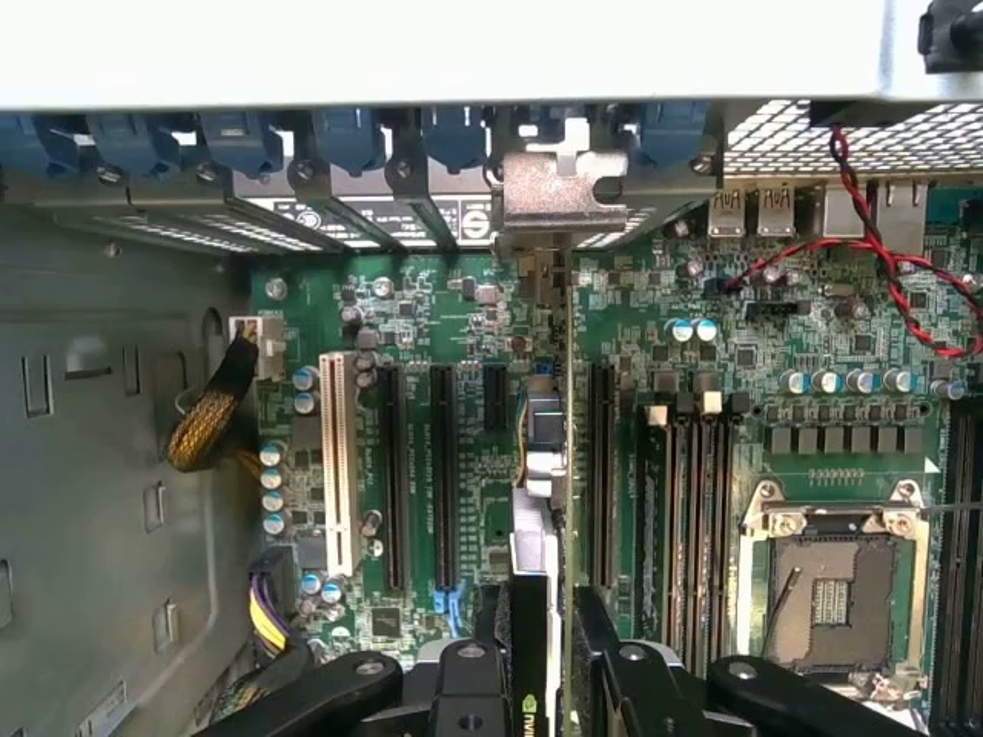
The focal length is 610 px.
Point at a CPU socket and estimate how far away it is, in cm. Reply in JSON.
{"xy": [830, 584], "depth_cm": 24.3}
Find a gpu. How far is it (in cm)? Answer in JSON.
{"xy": [549, 461], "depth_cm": 13.7}
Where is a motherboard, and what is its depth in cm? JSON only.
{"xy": [461, 307], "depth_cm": 23.5}
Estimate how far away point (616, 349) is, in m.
0.236
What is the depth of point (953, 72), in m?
0.082
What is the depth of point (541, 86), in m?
0.082
